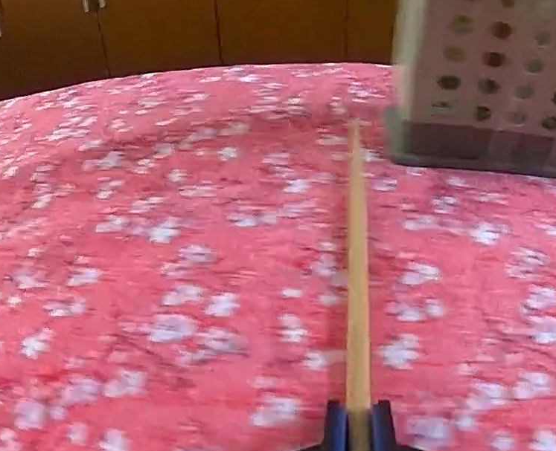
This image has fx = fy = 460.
Based on this photo, what's the distance between the spot at (33, 383) and the perforated grey utensil holder located at (539, 44) in cm? Return JSON.
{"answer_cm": 23.7}

i need the depth for the perforated grey utensil holder located at (539, 44)
(Unit: cm) Return JSON.
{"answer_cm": 16.2}

Tell me which of the spot at (220, 169) and the spot at (310, 85) is more distant from the lens. Return JSON.
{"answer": "spot at (310, 85)"}

I need to know which of the spot at (234, 291) and the spot at (131, 104) is farther from the camera. Return JSON.
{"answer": "spot at (131, 104)"}

